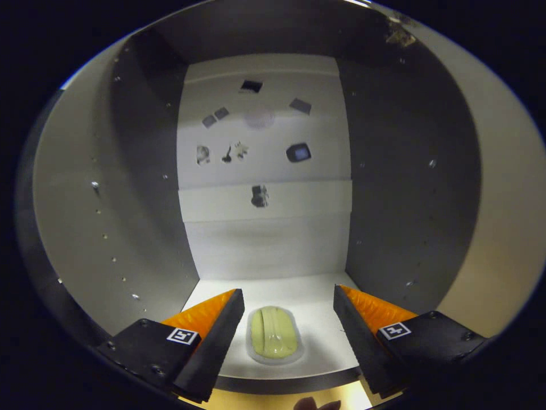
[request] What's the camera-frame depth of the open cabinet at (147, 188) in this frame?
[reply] 24.8 cm
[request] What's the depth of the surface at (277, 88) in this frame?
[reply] 31.1 cm
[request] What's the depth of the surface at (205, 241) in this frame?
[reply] 35.9 cm
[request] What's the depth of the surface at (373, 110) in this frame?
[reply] 22.2 cm
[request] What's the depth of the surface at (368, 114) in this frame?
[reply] 23.9 cm
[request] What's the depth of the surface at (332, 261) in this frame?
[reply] 37.4 cm
